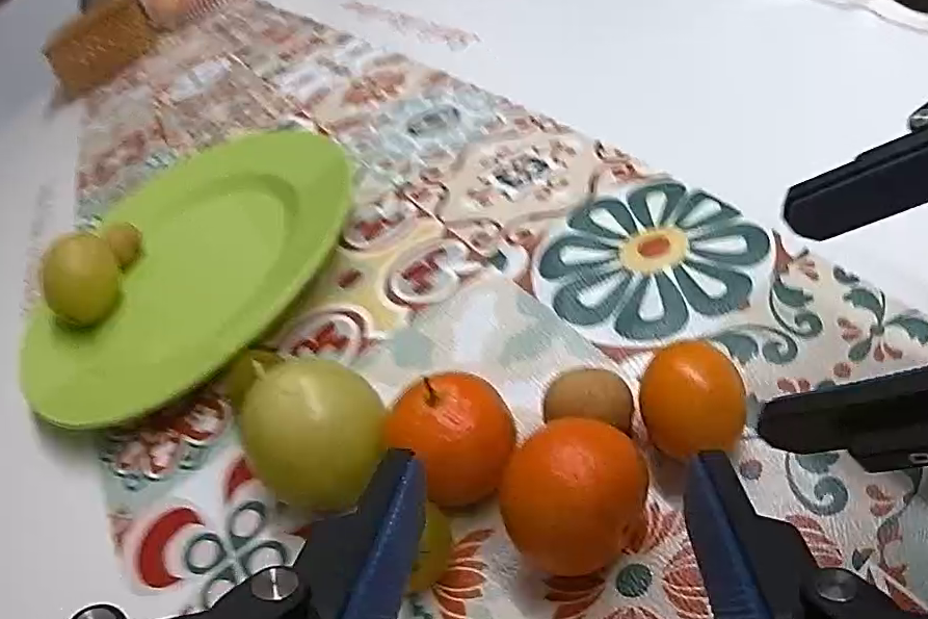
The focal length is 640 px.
How far does the green fruit at x=310, y=422 lie from the point of view of this shot?
Answer: 17.4 cm
Determine the physical width of the large orange at x=575, y=488.
Answer: 3.6 cm
